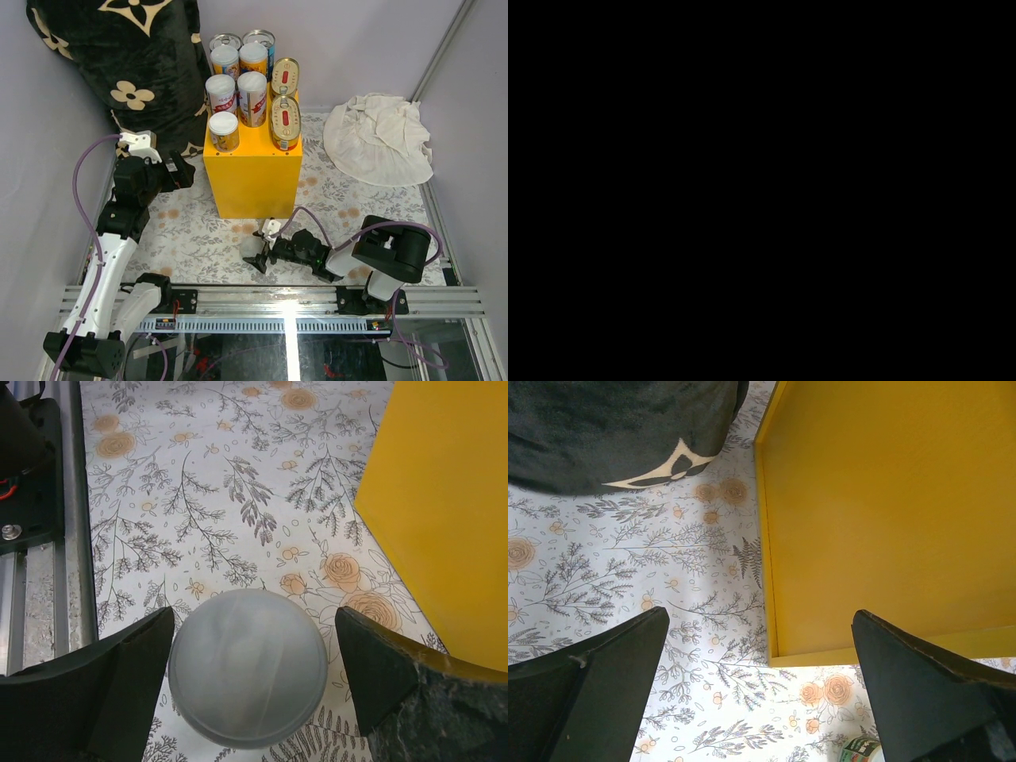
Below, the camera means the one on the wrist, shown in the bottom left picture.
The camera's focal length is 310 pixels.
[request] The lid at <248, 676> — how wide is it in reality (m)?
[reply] Approx. 0.067 m.
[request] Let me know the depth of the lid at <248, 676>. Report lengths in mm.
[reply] Approx. 127 mm.
